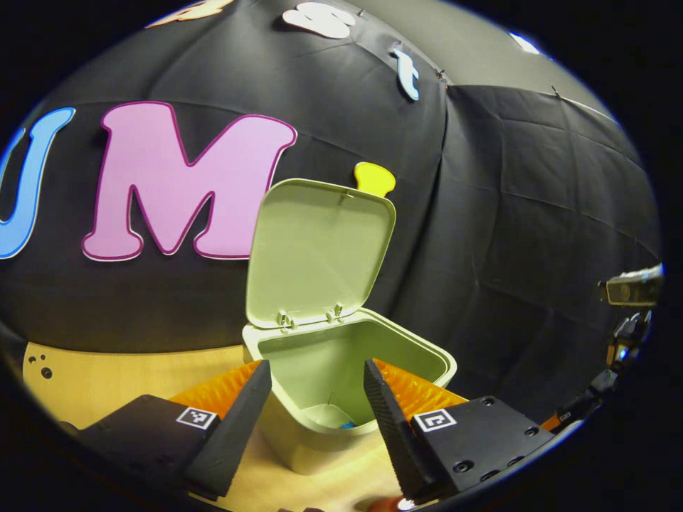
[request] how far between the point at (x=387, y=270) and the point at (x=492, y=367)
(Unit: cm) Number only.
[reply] 60.8
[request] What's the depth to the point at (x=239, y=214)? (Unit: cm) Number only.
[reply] 36.4
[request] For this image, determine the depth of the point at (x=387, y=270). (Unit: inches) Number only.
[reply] 29.5
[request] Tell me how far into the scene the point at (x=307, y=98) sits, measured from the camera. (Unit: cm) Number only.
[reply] 35.4
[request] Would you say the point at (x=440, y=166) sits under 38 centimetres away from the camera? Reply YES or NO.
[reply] NO
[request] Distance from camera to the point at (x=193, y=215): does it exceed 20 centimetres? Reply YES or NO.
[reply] YES
